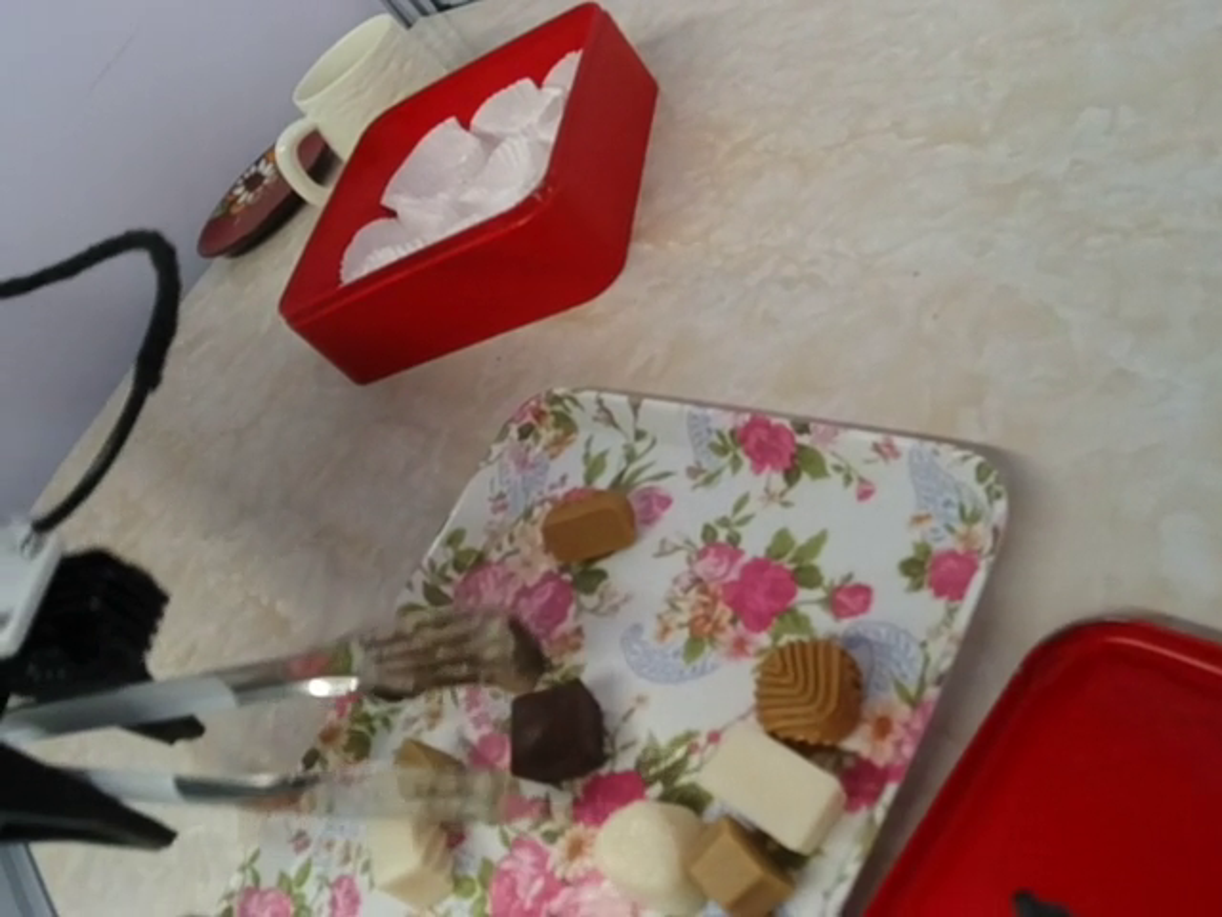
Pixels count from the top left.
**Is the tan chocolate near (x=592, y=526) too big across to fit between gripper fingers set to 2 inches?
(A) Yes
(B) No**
(B)

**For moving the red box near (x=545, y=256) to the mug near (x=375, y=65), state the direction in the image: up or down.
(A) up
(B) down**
(A)

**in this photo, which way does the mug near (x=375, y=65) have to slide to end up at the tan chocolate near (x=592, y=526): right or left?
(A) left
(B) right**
(B)

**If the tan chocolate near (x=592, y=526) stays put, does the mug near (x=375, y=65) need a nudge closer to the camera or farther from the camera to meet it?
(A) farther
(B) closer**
(B)

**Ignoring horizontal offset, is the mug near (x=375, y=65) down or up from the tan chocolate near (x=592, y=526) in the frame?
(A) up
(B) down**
(A)

